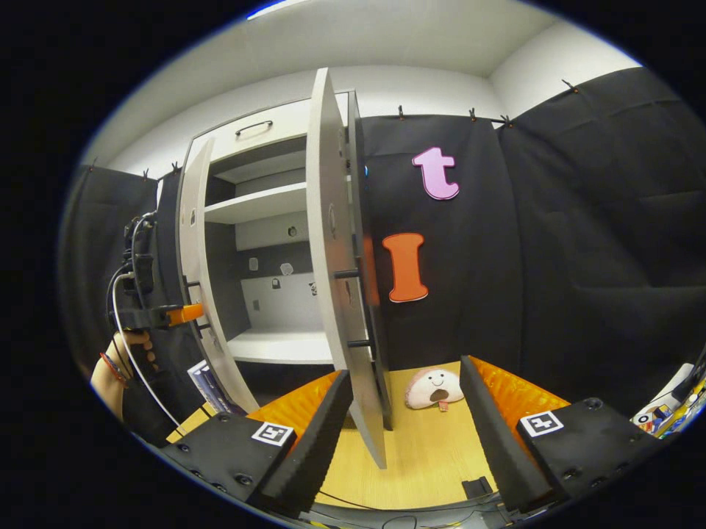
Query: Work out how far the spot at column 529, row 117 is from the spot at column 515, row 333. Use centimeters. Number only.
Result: 124.8
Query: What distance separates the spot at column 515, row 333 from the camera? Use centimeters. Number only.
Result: 90.7
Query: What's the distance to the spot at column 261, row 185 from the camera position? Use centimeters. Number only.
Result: 80.8
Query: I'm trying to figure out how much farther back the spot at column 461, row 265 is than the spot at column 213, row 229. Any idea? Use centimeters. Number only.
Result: 22.2
